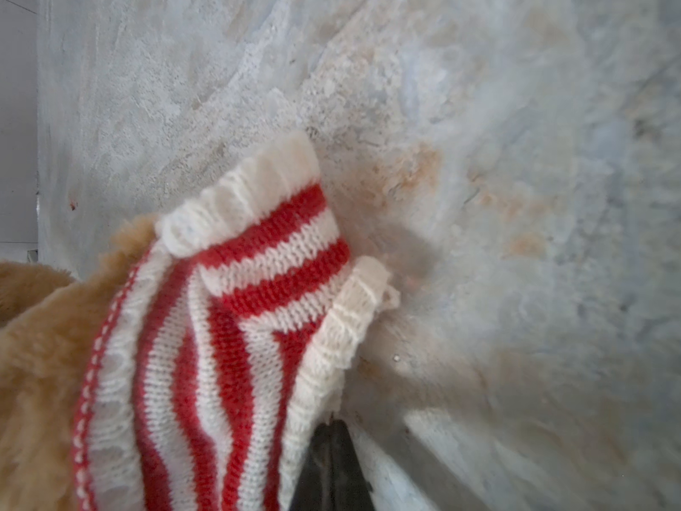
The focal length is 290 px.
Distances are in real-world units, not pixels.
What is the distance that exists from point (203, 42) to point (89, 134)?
7.91 inches

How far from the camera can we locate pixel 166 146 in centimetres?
17.8

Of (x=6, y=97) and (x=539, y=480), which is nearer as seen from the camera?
(x=539, y=480)

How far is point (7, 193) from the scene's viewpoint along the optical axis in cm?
44.6

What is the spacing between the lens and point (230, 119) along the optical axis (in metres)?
0.14

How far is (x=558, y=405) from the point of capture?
0.229 ft

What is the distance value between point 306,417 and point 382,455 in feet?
0.12

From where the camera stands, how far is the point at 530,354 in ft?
0.24

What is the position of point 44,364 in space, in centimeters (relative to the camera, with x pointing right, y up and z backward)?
(-8.6, -2.9, -7.7)

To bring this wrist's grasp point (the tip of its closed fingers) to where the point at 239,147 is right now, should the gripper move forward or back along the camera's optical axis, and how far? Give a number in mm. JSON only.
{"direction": "forward", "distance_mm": 46}

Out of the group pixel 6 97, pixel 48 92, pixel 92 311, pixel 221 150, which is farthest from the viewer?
pixel 6 97

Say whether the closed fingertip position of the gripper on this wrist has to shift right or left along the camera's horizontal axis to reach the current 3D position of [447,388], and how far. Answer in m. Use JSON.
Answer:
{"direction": "right", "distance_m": 0.038}

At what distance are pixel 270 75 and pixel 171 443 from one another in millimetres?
131

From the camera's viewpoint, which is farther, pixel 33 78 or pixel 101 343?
pixel 33 78

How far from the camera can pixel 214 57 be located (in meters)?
0.15

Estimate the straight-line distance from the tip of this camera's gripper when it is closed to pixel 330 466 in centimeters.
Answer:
2.2

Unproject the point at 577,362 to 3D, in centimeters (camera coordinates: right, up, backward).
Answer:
(5.5, -2.3, -6.8)

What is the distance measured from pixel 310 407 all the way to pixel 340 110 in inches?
3.61

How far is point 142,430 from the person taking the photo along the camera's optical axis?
0.07 meters

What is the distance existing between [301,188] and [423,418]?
75 mm

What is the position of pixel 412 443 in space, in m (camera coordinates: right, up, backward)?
(0.023, -0.057, -0.090)

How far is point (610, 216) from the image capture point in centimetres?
6.5

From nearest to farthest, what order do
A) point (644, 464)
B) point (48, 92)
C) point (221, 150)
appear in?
point (644, 464), point (221, 150), point (48, 92)

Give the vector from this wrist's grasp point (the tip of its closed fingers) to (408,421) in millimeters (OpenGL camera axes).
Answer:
(28, 6, 0)

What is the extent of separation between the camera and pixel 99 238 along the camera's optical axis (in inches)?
10.30

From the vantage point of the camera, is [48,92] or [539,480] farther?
[48,92]
